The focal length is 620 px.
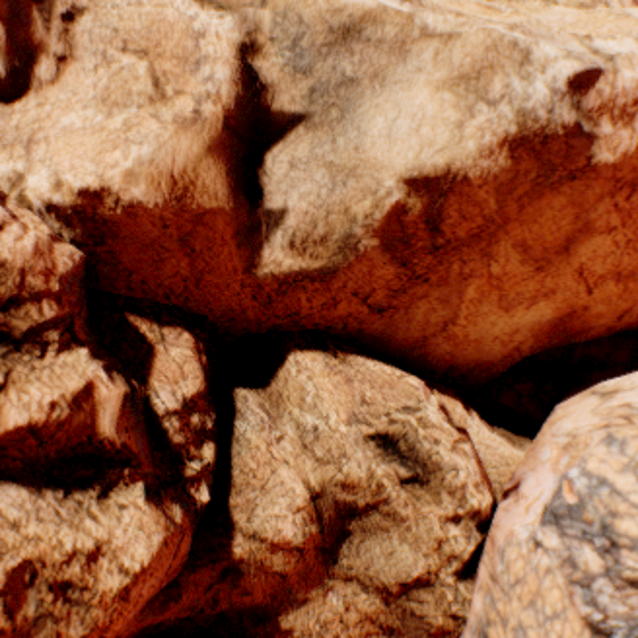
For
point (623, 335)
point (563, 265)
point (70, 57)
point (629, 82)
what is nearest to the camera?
point (629, 82)

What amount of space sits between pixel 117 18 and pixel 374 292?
4958 mm

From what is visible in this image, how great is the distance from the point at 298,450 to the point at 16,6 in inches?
266

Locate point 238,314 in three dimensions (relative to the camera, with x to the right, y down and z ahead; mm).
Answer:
(-1176, -96, 8761)

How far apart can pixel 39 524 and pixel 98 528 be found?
0.63m

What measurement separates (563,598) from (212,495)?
4.38m

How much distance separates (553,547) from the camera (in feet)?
24.2

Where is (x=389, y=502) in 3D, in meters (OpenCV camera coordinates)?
(0.89, 2.41, 8.67)

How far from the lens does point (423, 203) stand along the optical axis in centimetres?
741

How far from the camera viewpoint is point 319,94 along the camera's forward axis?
767cm

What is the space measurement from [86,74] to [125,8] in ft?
3.55

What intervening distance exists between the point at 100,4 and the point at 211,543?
752 cm

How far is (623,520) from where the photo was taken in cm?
738

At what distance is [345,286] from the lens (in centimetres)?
842

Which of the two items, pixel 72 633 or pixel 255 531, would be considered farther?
pixel 255 531

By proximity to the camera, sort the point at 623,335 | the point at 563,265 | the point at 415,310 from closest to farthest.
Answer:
1. the point at 563,265
2. the point at 415,310
3. the point at 623,335

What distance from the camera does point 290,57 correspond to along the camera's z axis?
771 cm

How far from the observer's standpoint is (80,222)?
22.8ft

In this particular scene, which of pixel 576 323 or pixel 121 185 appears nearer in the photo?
pixel 121 185

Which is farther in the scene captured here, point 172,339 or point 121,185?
point 172,339

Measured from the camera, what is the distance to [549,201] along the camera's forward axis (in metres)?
7.36

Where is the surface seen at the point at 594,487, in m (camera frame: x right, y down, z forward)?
(3.06, 1.86, 7.61)

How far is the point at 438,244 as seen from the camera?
7906 mm
